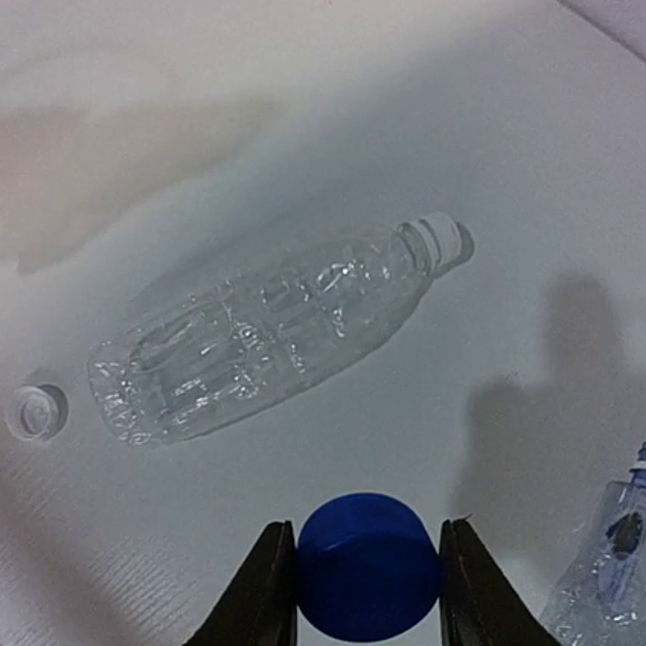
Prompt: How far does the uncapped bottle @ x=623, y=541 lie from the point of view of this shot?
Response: roughly 24.6 cm

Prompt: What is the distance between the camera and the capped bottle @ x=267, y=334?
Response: roughly 26.3 cm

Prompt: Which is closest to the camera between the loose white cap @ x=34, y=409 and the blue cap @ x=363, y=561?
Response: the blue cap

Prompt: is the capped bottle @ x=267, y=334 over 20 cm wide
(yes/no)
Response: no

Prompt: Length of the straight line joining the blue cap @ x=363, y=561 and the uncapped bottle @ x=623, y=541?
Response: roughly 24.3 cm

